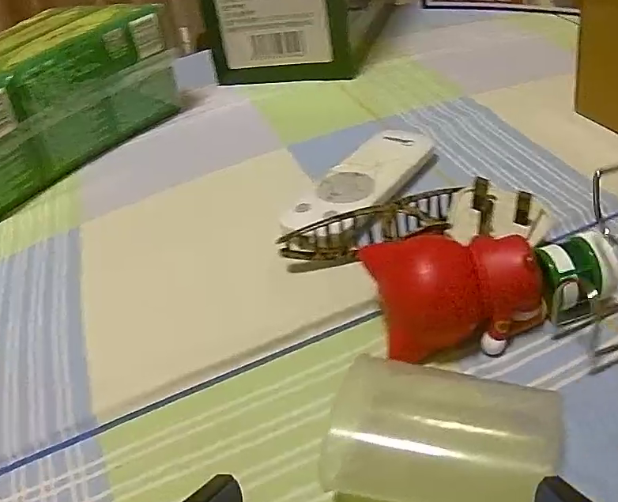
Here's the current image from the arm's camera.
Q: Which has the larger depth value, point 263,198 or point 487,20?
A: point 487,20
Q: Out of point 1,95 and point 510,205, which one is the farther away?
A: point 1,95
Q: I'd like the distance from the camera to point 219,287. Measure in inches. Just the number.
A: 11.4
